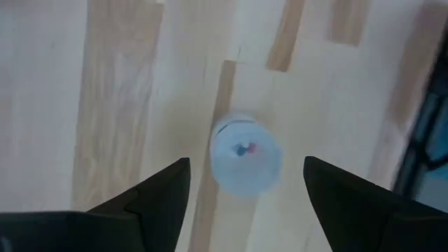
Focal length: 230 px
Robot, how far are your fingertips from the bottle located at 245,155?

0.5 in

